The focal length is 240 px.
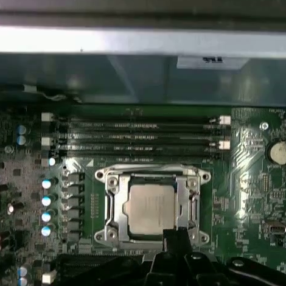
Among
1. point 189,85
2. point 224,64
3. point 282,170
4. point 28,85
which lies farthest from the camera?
point 282,170

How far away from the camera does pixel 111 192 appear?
214 mm

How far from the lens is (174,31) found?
0.066 metres

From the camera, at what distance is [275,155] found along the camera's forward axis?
203 millimetres

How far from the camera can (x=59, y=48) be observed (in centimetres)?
6.8

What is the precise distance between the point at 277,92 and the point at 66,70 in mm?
132

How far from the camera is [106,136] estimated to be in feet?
0.711

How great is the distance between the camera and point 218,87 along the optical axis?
15.0cm

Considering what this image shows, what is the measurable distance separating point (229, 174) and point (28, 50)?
187 mm

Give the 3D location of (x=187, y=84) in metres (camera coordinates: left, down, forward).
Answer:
(-0.027, -0.035, 0.143)

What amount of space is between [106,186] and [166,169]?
0.179 ft

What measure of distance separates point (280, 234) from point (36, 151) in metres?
0.225

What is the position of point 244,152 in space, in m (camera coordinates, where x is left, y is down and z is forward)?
(-0.091, 0.008, 0.210)

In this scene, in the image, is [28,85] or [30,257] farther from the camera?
[30,257]

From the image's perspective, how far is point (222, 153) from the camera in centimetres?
20.9

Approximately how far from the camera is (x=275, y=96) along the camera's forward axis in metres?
0.168

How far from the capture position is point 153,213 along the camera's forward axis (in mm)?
208

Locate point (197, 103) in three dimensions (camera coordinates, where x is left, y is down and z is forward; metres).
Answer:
(-0.047, -0.034, 0.205)

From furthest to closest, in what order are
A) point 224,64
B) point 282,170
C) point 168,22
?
point 282,170
point 224,64
point 168,22

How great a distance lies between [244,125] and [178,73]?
11.6cm

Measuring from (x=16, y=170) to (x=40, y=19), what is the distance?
0.185m

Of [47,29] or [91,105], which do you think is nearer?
[47,29]

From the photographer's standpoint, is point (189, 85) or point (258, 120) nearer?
point (189, 85)
